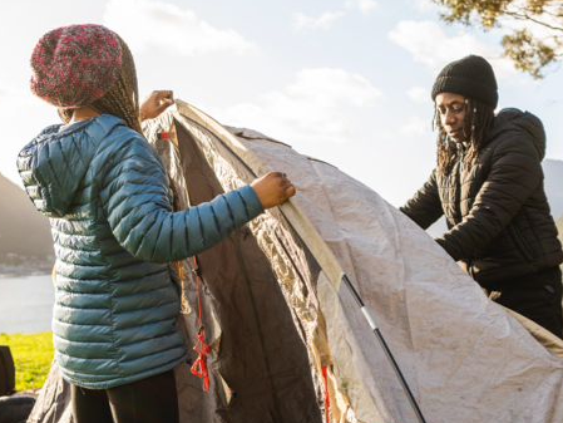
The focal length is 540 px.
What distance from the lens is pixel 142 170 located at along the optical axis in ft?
5.05

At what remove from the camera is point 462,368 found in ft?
5.78

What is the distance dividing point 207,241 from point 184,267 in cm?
172

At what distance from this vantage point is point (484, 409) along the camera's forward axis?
1.70 m

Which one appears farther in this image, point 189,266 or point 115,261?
point 189,266

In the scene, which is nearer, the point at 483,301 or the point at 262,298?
the point at 483,301

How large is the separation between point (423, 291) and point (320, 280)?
1.24 feet

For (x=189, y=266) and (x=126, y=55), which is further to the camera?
(x=189, y=266)

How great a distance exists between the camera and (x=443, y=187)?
288 centimetres

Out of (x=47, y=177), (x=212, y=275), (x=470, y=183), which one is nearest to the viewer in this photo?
(x=47, y=177)

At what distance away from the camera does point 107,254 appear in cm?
164

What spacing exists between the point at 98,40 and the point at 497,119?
1.85 m

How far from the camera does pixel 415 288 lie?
6.13 ft

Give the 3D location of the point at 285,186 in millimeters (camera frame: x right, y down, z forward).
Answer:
(11, -78, 1698)

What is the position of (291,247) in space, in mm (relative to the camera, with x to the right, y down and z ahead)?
(35, 131, 1942)

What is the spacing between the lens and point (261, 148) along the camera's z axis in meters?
2.24

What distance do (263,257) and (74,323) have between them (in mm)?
1580

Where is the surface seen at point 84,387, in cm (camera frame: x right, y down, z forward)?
(-64, 57, 174)

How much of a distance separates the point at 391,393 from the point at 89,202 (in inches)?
42.4

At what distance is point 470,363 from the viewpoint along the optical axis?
1.76 metres

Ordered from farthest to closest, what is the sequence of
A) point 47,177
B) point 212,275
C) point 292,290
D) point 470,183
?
point 212,275 > point 470,183 > point 292,290 > point 47,177

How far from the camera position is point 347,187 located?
2193 millimetres

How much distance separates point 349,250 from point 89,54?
107 centimetres
